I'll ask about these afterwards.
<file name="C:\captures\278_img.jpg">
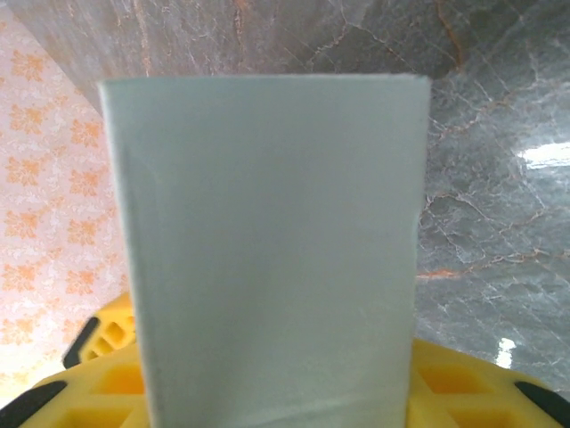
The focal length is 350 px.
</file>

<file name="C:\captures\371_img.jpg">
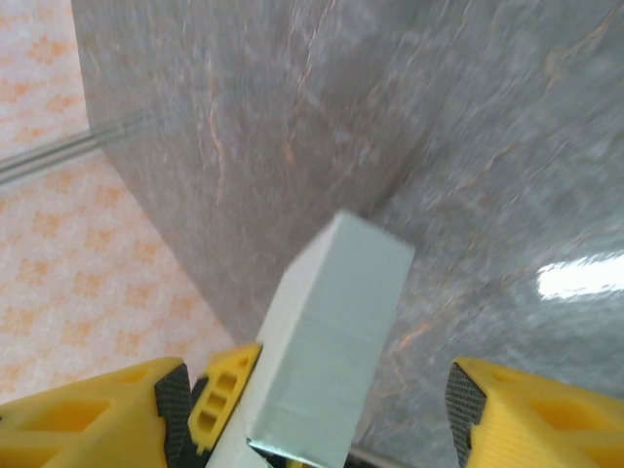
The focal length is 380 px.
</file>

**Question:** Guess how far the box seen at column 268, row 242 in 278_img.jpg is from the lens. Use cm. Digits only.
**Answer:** 4.9

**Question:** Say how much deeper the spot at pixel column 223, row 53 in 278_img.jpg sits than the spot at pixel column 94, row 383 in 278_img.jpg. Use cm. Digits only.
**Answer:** 13.0

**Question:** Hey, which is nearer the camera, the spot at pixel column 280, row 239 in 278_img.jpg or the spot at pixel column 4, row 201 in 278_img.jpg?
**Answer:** spot at pixel column 280, row 239 in 278_img.jpg

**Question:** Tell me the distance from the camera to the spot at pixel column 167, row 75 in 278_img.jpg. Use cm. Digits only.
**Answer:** 26.9

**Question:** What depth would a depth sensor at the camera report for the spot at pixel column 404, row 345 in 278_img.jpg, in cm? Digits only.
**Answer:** 5.6

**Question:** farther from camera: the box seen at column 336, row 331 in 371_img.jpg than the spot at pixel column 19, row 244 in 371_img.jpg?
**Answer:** No.

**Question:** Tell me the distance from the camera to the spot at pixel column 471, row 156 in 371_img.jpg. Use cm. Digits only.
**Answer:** 18.9

